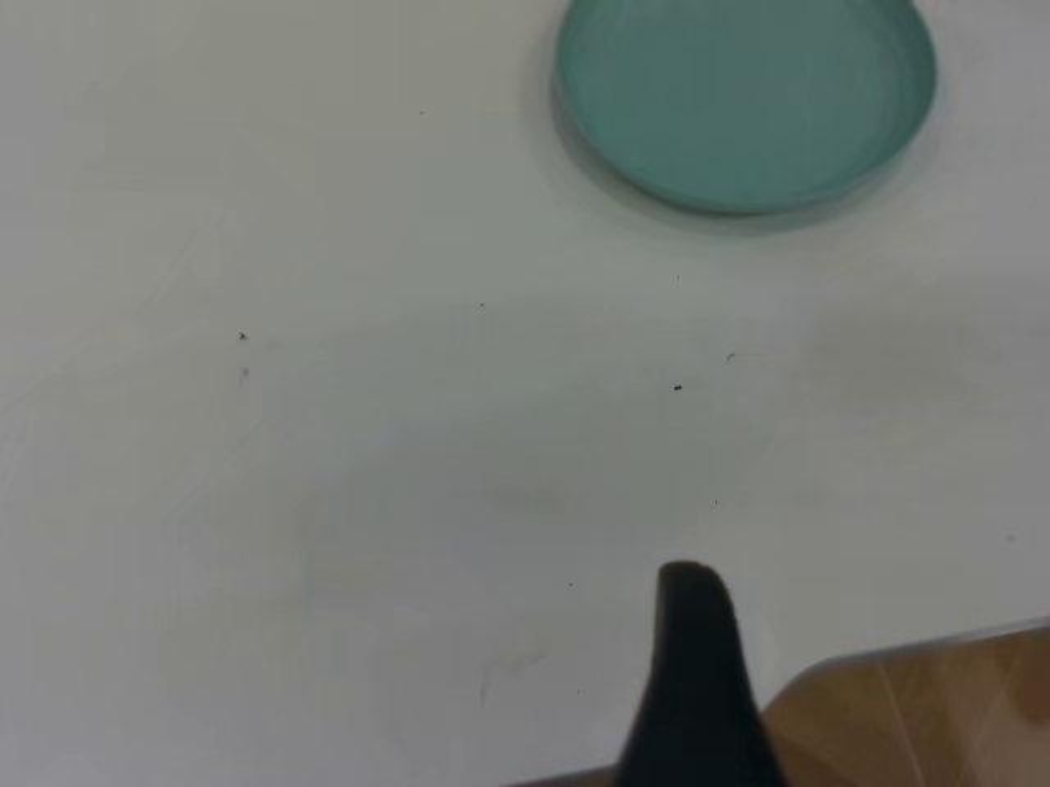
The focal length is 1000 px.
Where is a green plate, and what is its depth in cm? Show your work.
Location: (727, 105)
Edges: (566, 106), (929, 106)
Span in the image = 929 - 566 = 363 px
Actual span: about 18.9 cm
Depth = focal length * actual span / span in the image = 1000 * 18.9 / 363 = 52.1 cm
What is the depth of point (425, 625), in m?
0.433
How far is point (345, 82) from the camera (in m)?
0.568
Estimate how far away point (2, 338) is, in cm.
50.3
